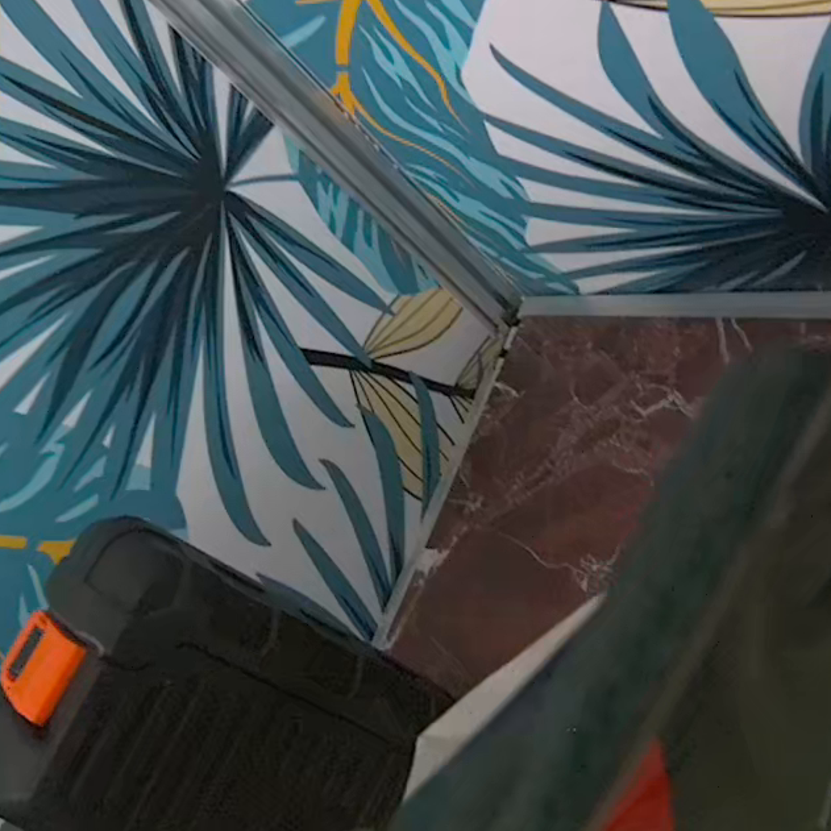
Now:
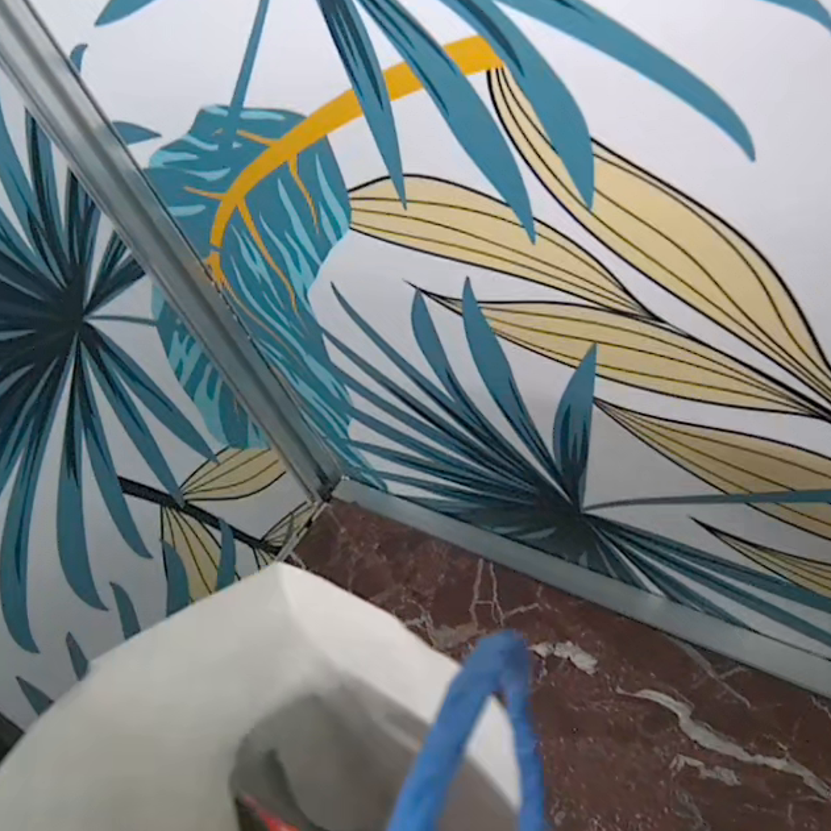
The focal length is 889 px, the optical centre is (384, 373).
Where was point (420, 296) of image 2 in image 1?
[608, 8]
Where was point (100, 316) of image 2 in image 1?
[241, 181]
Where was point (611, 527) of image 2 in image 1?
out of view
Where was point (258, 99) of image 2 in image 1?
out of view
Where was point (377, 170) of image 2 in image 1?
out of view
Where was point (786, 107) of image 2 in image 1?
out of view
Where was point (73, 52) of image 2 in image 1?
out of view
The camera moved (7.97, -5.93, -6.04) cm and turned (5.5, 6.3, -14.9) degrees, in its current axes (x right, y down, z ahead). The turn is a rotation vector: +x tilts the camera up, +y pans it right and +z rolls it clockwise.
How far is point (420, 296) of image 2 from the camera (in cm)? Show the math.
Match in image 1: (608, 8)
Lens distortion: small, but non-square pixels can throw off triangulation
Estimated depth ≈ 55.5 cm
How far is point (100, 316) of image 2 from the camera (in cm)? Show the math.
Match in image 1: (241, 181)
Lens distortion: small, but non-square pixels can throw off triangulation
Estimated depth ≈ 70.5 cm
